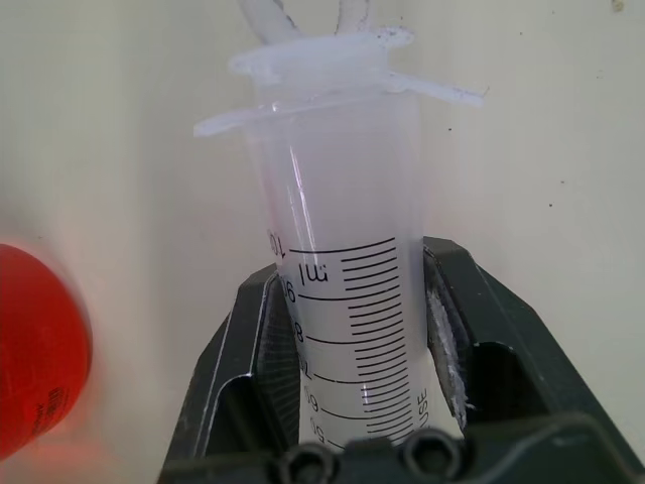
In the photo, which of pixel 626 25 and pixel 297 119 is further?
pixel 626 25

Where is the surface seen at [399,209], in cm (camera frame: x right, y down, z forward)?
(1.5, -0.6, 7.5)

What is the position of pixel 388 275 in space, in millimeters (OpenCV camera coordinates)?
(14, 7, 76)

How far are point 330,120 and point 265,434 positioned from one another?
0.055 metres

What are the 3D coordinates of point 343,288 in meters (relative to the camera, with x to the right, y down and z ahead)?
(0.005, 0.009, 0.076)

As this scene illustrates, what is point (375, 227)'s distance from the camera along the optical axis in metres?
0.074

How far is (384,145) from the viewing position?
0.072 metres

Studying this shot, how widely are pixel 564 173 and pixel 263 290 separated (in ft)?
0.285

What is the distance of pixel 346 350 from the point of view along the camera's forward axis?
8.1 centimetres

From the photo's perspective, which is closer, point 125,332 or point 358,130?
point 358,130

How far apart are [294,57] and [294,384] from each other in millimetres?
62

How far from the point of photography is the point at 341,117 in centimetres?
7.0

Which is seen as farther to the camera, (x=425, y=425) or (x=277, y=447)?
(x=425, y=425)

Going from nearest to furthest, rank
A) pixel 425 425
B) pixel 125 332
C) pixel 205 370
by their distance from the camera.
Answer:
1. pixel 205 370
2. pixel 425 425
3. pixel 125 332

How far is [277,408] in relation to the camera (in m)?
0.067

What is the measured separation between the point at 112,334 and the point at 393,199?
112 millimetres

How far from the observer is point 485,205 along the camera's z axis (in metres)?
0.108

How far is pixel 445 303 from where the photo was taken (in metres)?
0.070

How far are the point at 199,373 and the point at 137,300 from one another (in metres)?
0.078

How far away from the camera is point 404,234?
3.01 inches

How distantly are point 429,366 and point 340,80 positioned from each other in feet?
0.210

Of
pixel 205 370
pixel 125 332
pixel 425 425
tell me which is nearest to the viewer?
pixel 205 370

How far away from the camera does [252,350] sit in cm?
6.5
